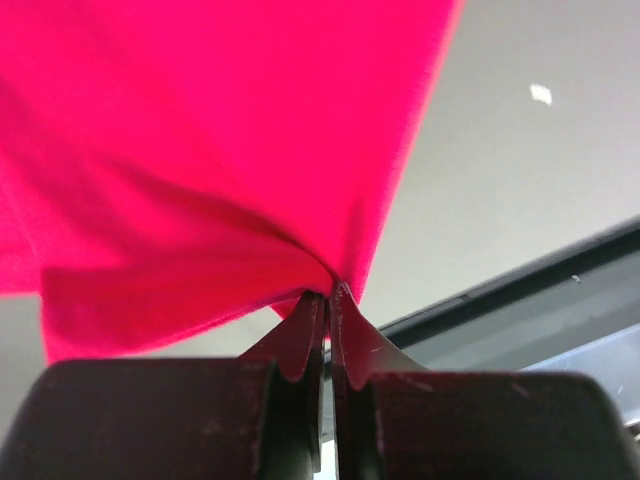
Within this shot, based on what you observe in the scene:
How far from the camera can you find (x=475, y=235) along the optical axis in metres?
0.205

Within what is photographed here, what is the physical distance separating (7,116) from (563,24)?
18.2 cm

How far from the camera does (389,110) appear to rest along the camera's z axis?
0.450ft

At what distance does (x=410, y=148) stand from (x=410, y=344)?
0.168 m

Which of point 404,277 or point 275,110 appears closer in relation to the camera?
point 275,110

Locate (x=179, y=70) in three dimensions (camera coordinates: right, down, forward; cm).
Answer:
(-4.4, -5.1, 11.7)

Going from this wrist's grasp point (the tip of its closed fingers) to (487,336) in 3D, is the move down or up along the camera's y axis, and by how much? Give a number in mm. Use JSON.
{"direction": "down", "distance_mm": 53}

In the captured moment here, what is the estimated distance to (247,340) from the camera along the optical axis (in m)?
0.231

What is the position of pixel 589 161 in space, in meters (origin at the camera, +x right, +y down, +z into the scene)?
(0.125, -0.037, 0.182)

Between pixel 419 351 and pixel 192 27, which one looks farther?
pixel 419 351

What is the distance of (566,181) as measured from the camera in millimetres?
189

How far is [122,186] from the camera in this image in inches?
5.51

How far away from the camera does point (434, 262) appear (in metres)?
0.214

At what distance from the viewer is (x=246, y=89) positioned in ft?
0.407

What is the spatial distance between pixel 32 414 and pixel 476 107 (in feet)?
0.509

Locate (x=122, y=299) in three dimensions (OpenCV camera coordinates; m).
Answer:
(-0.089, 0.026, 0.170)

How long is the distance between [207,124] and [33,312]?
0.126 m

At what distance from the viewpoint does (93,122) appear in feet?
0.409

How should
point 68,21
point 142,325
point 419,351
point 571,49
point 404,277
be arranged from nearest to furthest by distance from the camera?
point 68,21
point 571,49
point 142,325
point 404,277
point 419,351

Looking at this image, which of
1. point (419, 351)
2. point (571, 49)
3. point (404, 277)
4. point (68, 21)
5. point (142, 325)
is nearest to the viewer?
point (68, 21)

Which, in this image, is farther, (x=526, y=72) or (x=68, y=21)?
(x=526, y=72)

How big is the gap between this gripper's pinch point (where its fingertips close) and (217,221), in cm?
5.2

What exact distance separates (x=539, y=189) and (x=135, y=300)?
7.71 inches

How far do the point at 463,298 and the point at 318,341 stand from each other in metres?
0.192

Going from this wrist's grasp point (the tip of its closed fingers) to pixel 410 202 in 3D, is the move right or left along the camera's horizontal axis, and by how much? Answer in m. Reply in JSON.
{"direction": "right", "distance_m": 0.038}

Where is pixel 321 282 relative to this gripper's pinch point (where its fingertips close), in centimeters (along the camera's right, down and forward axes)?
(-0.2, -0.3, 0.4)

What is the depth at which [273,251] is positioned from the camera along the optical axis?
0.531 feet
